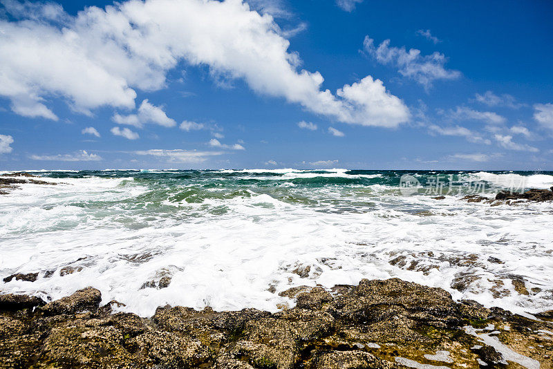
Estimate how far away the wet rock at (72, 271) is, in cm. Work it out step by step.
Edges: (59, 274), (82, 267)
Physical size ≈ 39.1 cm
Size in pixels = √((82 − 59)² + (274 − 267)²) = 24 px
Focal length ≈ 260 px
Distance from the camera = focal length × physical size / size in pixels = 260 × 39.1 / 24 = 423.6 cm
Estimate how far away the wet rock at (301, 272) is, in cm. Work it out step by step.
Edges: (292, 271), (310, 271)
Physical size ≈ 29.5 cm
Size in pixels = 310 − 292 = 18 px
Distance from the camera = focal length × physical size / size in pixels = 260 × 29.5 / 18 = 426.1 cm
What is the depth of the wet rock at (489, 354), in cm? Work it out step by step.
Edges: (473, 349), (502, 359)
Physical size ≈ 24.5 cm
Size in pixels = √((502 − 473)² + (359 − 349)²) = 31 px
Distance from the camera = focal length × physical size / size in pixels = 260 × 24.5 / 31 = 205.5 cm
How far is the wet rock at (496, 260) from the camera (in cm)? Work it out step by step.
Edges: (488, 258), (504, 263)
Physical size ≈ 27.7 cm
Size in pixels = √((504 − 488)² + (263 − 258)²) = 17 px
Distance from the camera = focal length × physical size / size in pixels = 260 × 27.7 / 17 = 423.6 cm
